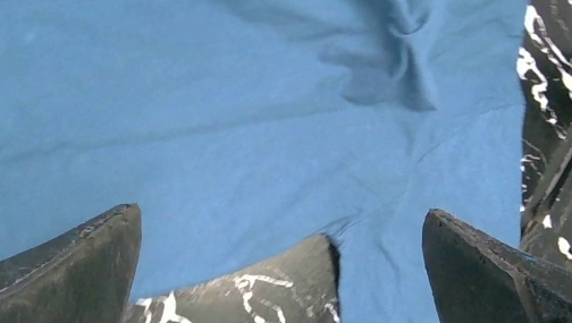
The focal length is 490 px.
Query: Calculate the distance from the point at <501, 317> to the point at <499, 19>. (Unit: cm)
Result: 34.7
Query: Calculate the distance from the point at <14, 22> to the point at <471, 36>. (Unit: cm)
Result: 31.9
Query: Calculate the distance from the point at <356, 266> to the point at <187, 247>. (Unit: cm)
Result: 12.4
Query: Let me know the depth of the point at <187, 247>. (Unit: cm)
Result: 31.2
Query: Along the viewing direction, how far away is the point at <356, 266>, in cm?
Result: 35.6
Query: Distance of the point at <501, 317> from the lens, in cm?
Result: 9.5
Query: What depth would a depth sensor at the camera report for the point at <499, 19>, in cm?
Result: 38.5
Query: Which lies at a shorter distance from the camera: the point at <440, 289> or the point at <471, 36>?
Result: point at <440, 289>
